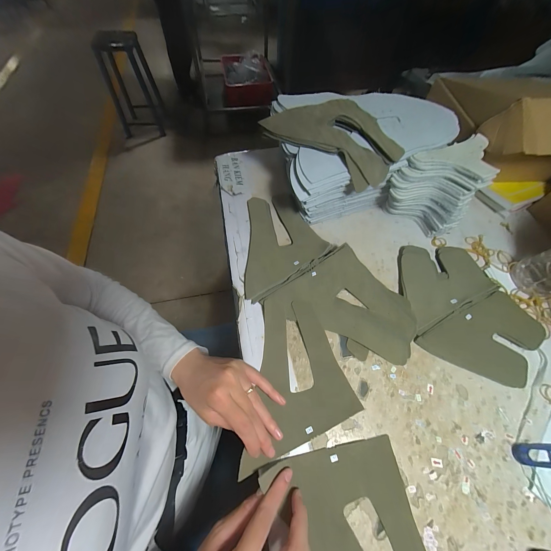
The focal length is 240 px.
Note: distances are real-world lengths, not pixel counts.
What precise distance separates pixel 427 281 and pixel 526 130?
0.745 ft

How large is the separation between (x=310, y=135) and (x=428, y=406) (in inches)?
14.85

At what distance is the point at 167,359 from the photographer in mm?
289

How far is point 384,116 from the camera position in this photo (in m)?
0.375

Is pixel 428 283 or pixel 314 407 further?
pixel 428 283

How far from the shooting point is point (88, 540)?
5.69 inches

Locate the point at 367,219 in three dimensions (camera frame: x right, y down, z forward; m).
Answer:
(0.164, -0.100, 0.422)

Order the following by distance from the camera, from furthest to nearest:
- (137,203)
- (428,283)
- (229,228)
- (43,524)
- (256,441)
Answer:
(137,203)
(229,228)
(428,283)
(256,441)
(43,524)

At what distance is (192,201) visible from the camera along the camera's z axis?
5.266ft

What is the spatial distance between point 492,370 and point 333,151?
1.147 feet

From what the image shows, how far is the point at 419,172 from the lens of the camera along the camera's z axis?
338mm

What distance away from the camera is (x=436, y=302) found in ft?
1.090

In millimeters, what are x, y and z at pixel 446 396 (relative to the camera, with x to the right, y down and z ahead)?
(208, 147, 288)

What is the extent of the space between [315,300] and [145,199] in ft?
6.127

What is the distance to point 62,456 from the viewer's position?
14.9cm

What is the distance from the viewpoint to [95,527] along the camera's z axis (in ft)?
0.492

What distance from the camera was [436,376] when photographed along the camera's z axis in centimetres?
29.8

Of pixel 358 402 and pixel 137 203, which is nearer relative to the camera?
pixel 358 402

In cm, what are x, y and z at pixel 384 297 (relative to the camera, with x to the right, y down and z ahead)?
(15.2, 3.0, 32.9)

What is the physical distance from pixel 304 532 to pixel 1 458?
0.222 m

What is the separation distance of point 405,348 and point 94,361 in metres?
0.335

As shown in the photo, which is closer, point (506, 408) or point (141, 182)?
point (506, 408)

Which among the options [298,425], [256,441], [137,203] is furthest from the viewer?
[137,203]
